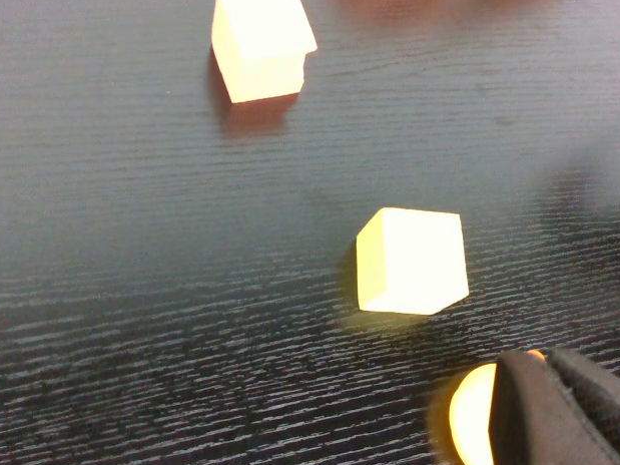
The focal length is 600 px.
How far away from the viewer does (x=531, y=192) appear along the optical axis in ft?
1.079

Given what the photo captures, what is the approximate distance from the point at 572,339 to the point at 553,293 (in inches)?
0.94

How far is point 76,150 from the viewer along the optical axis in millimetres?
277

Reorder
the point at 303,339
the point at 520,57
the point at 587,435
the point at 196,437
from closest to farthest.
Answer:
the point at 587,435 < the point at 196,437 < the point at 303,339 < the point at 520,57

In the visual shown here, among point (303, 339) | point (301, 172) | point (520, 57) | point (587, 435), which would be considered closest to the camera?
point (587, 435)

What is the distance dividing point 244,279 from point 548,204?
0.561ft

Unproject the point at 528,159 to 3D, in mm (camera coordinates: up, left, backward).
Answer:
(40, -120, -338)

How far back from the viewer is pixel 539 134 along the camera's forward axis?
0.347m

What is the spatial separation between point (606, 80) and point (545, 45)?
0.043 meters

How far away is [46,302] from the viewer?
0.811ft

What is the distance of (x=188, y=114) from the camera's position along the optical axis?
0.978 ft

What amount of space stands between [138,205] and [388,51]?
0.167m

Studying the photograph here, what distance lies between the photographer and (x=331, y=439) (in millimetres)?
251

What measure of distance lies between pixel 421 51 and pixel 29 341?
0.831 feet

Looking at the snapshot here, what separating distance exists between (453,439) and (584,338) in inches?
3.60

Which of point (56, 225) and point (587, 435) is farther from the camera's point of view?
point (56, 225)

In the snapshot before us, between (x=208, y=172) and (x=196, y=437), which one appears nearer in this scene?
(x=196, y=437)

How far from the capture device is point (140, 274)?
0.855 feet

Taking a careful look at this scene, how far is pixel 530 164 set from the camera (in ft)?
1.104

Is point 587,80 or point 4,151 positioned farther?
point 587,80

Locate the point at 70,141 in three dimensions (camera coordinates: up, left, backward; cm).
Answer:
(4.1, 10.9, -27.8)

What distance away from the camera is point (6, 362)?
0.235 meters

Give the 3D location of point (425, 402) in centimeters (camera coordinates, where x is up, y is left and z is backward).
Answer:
(-7.5, -5.1, -26.7)
